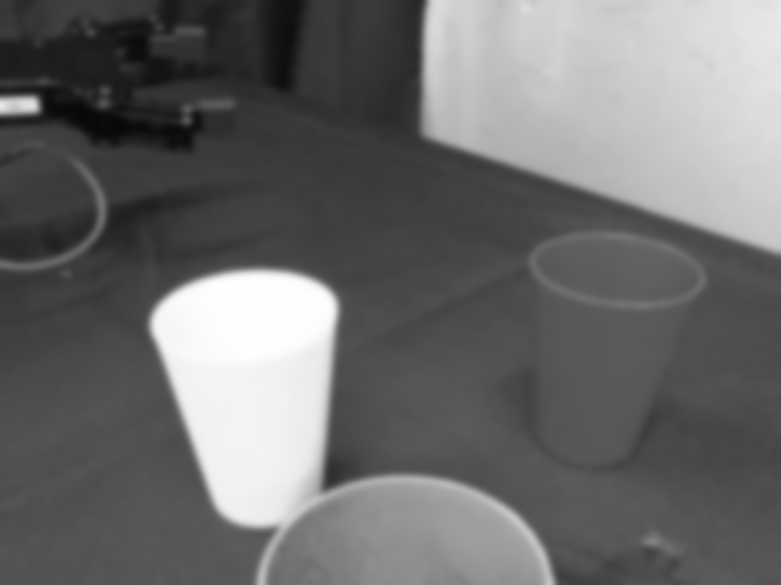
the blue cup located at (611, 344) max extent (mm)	96
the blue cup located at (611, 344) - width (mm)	54
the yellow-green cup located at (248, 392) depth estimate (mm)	242
